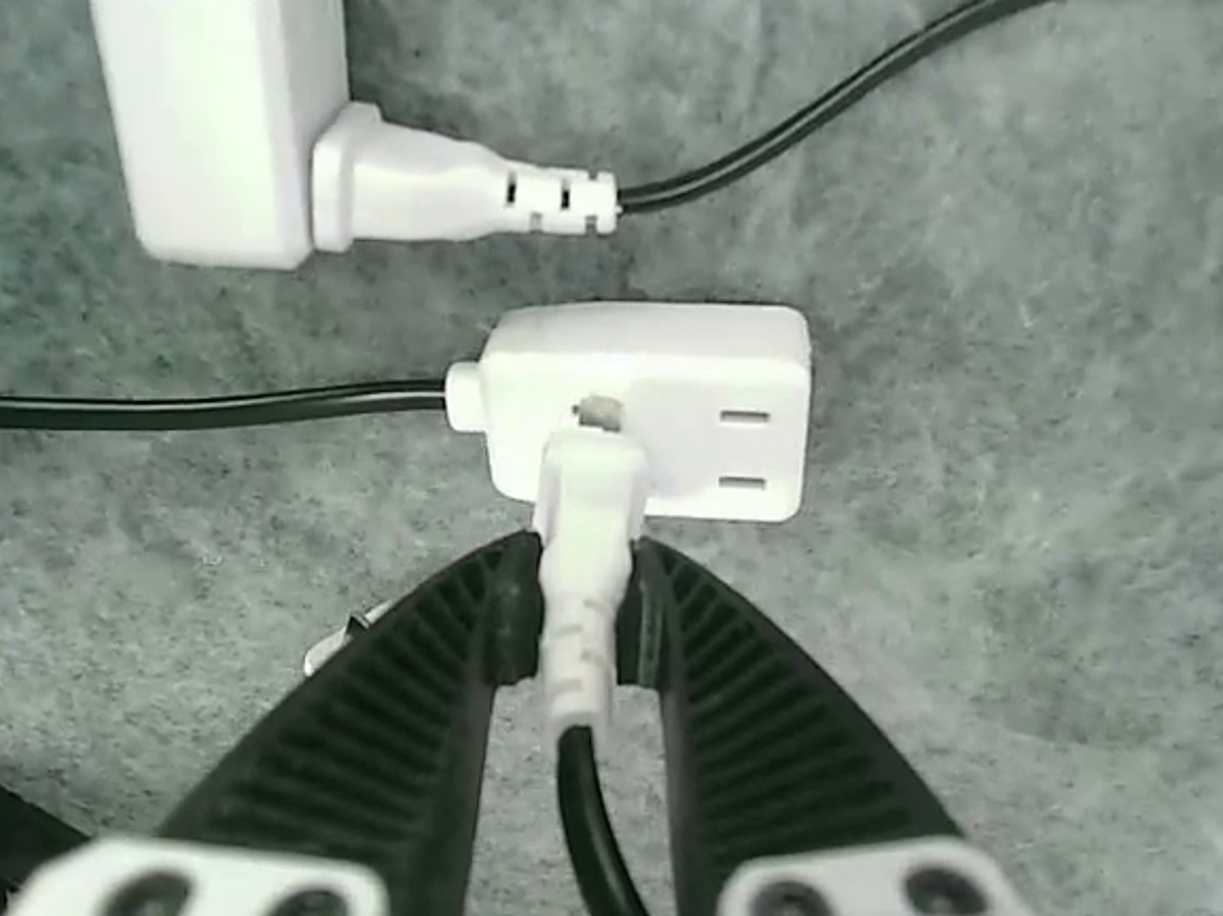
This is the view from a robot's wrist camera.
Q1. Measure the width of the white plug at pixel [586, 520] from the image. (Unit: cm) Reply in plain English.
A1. Maybe 1.1 centimeters.

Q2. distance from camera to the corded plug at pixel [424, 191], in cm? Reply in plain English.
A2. The depth is 12.3 centimeters.

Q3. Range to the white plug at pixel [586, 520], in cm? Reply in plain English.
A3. Estimated at 12.8 centimeters.

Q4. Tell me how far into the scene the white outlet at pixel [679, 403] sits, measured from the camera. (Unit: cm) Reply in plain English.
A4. Depth: 13.9 centimeters.

